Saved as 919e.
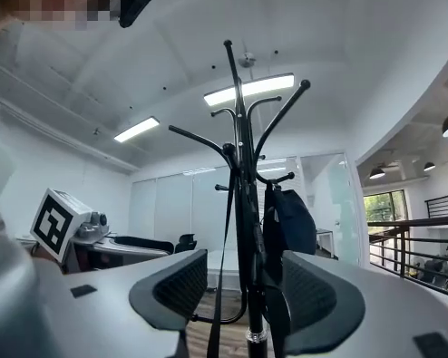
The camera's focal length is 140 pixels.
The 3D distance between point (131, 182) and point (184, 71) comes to 2.85 m.
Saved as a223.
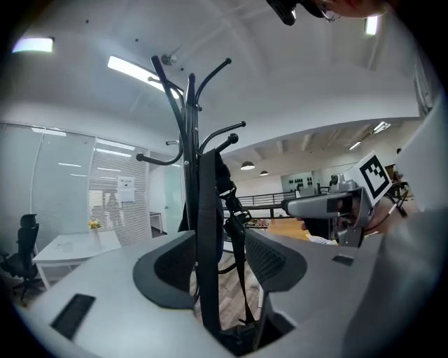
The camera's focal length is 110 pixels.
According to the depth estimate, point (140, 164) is 1.63 m from the camera.
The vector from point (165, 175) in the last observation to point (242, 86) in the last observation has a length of 2.66 m.
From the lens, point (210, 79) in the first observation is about 1.92 m away.
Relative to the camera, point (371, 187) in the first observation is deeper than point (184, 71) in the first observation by 0.92 m.
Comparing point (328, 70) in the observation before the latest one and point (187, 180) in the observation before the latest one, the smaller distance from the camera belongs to point (328, 70) in the observation before the latest one.
